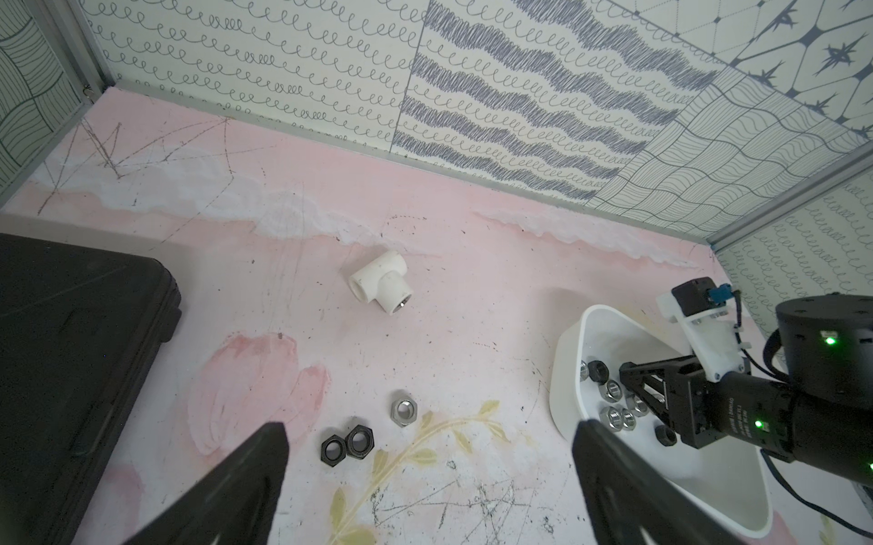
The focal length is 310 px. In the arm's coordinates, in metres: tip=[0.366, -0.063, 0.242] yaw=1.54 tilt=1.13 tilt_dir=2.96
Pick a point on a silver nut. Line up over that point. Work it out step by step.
Silver nut: at (404, 407)
Going straight down, the gripper lands at: (354, 483)
Offset right in the picture ≈ 0.040 m
Offset up in the picture ≈ 0.059 m
Picture right, in the arm's axes = (cos(yaw), sin(yaw)) = (cos(1.54), sin(1.54)) = (0.031, 1.000)
Picture up, in the arm's axes = (-sin(yaw), cos(yaw)) = (-1.000, 0.031)
Move = offset right × picture right + offset up × picture up = 0.040 × (0.031, 1.000) + 0.059 × (-1.000, 0.031) = (-0.058, 0.042) m
New position = tip + move = (0.366, -0.063) + (-0.058, 0.042) = (0.308, -0.021) m
Distance to move = √((-0.058)² + 0.042²) = 0.072 m
Lined up already (within 0.02 m)? 0.072 ≥ 0.02, so no
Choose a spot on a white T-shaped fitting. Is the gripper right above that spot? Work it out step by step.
White T-shaped fitting: at (377, 282)
Going straight down, the gripper lands at: (354, 483)
Offset right in the picture ≈ -0.004 m
Offset up in the picture ≈ 0.168 m
Picture right, in the arm's axes = (cos(yaw), sin(yaw)) = (cos(1.54), sin(1.54)) = (0.031, 1.000)
Picture up, in the arm's axes = (-sin(yaw), cos(yaw)) = (-1.000, 0.031)
Move = offset right × picture right + offset up × picture up = -0.004 × (0.031, 1.000) + 0.168 × (-1.000, 0.031) = (-0.168, 0.001) m
New position = tip + move = (0.366, -0.063) + (-0.168, 0.001) = (0.198, -0.062) m
Distance to move = √((-0.168)² + 0.001²) = 0.168 m
Lined up (within 0.02 m)? 0.168 ≥ 0.02, so no
